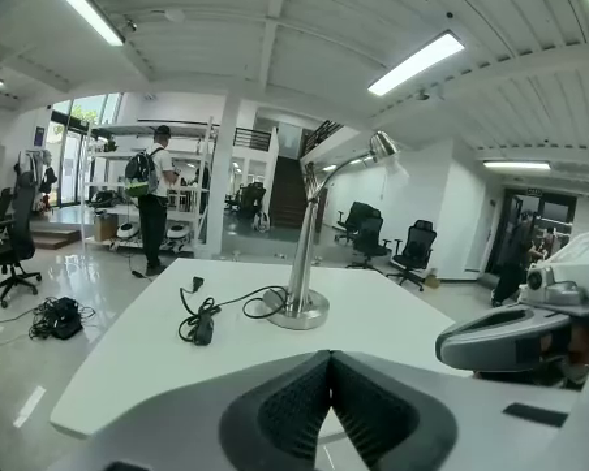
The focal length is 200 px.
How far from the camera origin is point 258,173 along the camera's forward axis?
4727mm

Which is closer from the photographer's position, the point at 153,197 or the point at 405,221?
the point at 153,197

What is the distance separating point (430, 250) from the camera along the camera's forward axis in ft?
9.046

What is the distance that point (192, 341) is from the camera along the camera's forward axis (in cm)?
28.3

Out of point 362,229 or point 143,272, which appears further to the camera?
point 362,229

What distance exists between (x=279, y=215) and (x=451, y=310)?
415.7cm

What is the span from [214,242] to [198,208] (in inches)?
26.69

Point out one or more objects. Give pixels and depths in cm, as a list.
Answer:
- inline switch (201, 325): 29.2 cm
- silver desk lamp (301, 301): 40.3 cm
- white table (157, 363): 22.5 cm

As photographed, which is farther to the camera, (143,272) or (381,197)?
(381,197)

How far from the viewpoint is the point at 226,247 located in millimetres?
3543

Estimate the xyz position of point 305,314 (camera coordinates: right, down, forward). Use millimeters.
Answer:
(19, 157, 372)

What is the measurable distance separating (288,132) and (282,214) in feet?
6.685

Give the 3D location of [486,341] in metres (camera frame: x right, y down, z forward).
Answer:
(0.128, 0.070, 0.082)

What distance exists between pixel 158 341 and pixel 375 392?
34.7 cm

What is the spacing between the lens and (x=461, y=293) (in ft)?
9.293

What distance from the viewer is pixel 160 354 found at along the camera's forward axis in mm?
243

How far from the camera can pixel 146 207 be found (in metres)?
2.071

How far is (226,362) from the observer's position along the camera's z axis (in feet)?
0.833
